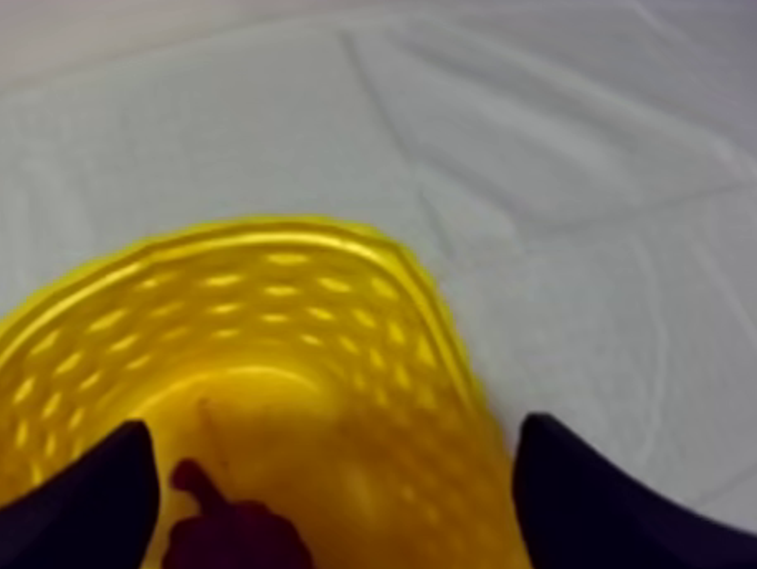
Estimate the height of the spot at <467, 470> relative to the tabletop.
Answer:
Approx. 7.3 cm.
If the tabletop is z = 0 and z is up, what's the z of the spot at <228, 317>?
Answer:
Approx. 3.9 cm.
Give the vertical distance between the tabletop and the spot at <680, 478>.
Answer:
Approx. 0.0 cm.
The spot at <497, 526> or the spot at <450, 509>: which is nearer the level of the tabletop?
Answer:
The spot at <450, 509>.
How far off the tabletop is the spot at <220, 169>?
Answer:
Approx. 0.0 cm.
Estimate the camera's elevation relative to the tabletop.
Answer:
Approx. 30.6 cm.
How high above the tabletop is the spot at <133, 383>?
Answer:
Approx. 1.5 cm.
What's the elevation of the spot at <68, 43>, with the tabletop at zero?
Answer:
Approx. 1.8 cm.
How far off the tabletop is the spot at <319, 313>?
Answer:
Approx. 4.5 cm.
